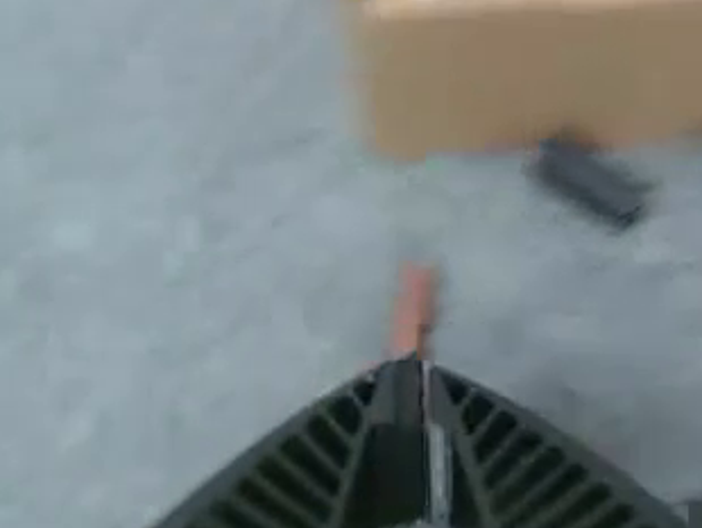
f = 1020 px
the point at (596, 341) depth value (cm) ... 28.4
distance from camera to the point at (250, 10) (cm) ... 36.0
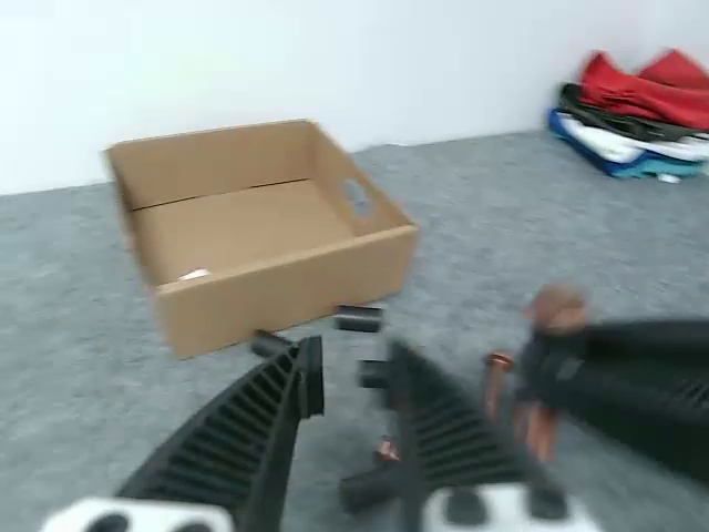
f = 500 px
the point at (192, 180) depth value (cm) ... 46.3
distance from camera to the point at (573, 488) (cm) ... 30.6
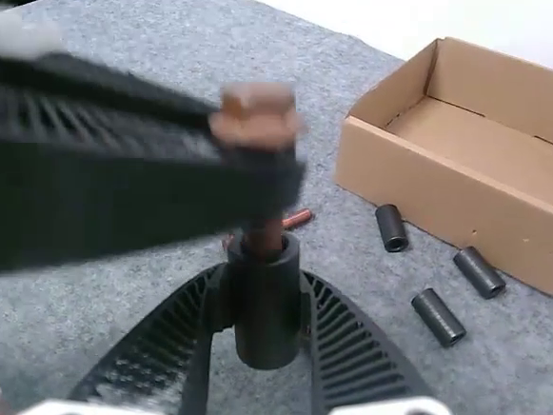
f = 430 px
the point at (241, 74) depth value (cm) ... 48.2
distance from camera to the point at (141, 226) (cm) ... 7.3
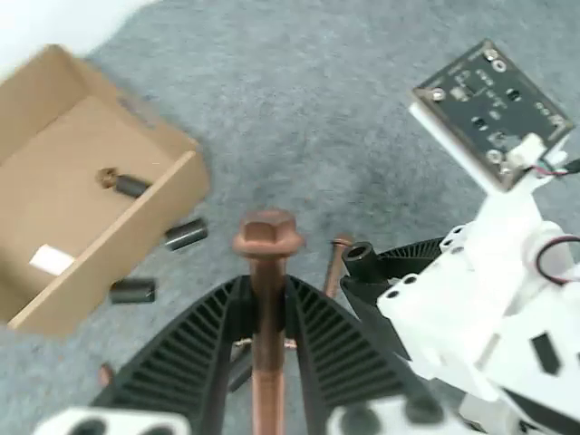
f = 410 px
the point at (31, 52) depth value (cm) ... 42.3
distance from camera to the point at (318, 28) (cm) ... 46.6
